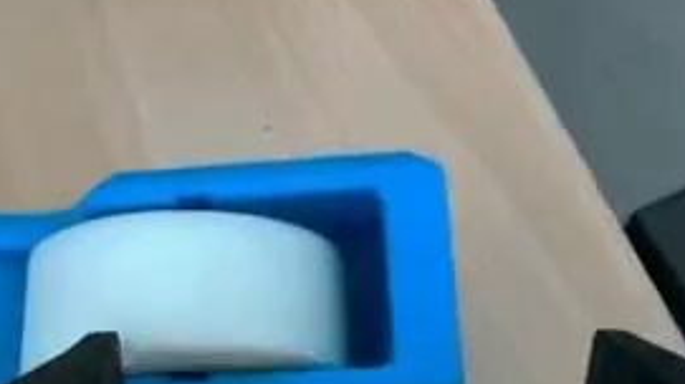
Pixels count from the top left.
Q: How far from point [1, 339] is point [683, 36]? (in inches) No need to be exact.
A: approx 53 in
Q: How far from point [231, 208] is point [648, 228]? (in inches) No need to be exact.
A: approx 21 in
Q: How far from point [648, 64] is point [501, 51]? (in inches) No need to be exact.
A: approx 48 in
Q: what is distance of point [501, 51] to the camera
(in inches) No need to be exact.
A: Somewhere near 8 in.
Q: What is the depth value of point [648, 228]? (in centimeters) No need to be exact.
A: 60 cm, roughly.
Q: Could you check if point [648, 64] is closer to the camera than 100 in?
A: yes
